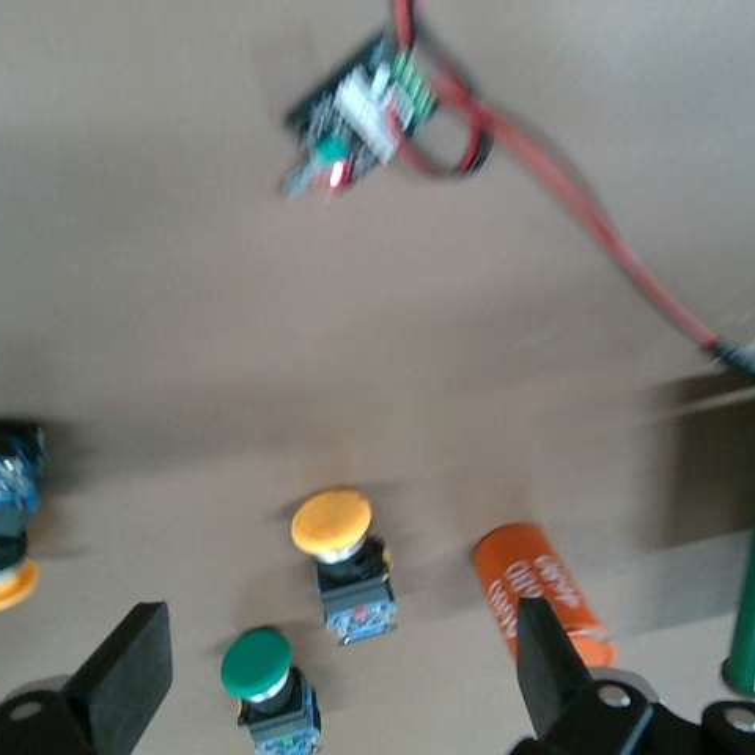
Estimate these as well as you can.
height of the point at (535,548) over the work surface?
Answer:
Approx. 2.0 centimeters.
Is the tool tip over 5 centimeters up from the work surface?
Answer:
Yes.
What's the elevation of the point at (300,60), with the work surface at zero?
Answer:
Approx. 0.0 centimeters.
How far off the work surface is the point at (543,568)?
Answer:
Approx. 3.5 centimeters.
